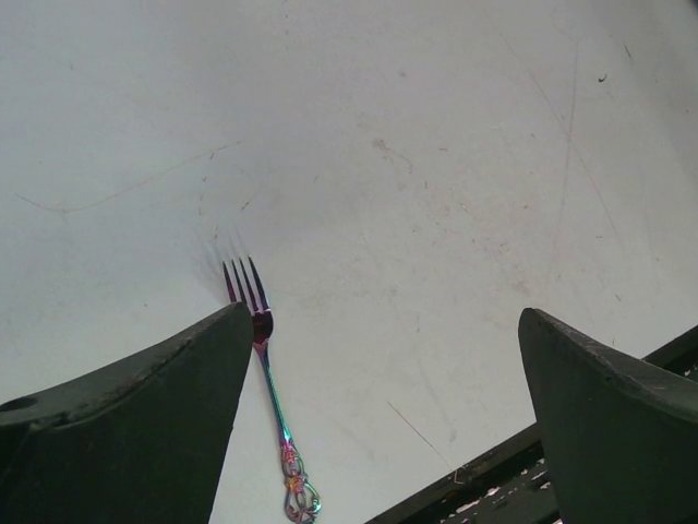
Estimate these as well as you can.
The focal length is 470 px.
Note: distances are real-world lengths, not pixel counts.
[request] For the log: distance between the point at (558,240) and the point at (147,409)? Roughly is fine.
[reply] 0.39 m
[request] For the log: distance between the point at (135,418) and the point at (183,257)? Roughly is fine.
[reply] 0.30 m
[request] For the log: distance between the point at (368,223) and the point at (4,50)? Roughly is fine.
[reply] 0.31 m
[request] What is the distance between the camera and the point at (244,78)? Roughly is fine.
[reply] 0.40 m
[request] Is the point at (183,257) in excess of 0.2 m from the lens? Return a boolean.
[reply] true
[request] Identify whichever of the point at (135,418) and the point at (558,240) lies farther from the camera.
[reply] the point at (558,240)
